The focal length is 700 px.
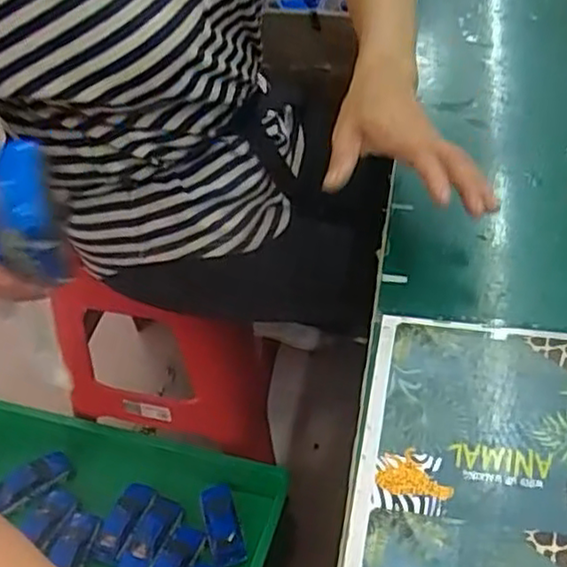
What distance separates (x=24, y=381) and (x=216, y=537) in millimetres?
419

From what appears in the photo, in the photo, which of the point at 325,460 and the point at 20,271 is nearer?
the point at 20,271

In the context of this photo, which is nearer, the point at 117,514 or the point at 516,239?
the point at 516,239

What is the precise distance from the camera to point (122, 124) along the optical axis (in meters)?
0.70

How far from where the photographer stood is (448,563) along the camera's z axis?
0.36 m

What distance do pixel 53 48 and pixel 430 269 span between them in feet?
1.20

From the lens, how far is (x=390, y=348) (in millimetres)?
465

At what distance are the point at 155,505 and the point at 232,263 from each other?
1.622 ft

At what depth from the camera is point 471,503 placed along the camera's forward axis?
14.95 inches

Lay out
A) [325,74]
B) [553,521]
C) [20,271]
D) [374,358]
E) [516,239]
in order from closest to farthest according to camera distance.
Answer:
1. [553,521]
2. [20,271]
3. [374,358]
4. [516,239]
5. [325,74]

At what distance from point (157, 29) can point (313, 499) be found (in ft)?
2.87

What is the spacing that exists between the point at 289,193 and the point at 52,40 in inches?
12.97

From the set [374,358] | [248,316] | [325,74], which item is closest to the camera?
[374,358]

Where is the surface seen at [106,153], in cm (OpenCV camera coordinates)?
(-17.4, -12.7, 72.0)

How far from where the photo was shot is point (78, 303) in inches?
38.74

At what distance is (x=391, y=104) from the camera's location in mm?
517

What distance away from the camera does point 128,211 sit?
76.4cm

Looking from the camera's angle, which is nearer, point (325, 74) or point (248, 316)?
point (248, 316)

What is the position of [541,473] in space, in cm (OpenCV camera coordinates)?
(14.8, 10.9, 38.7)

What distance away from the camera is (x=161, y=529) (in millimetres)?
1059

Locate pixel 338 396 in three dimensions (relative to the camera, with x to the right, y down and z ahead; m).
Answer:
(0.099, 0.204, 1.248)

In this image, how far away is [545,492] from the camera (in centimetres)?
38.1

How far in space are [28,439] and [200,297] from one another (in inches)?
21.98
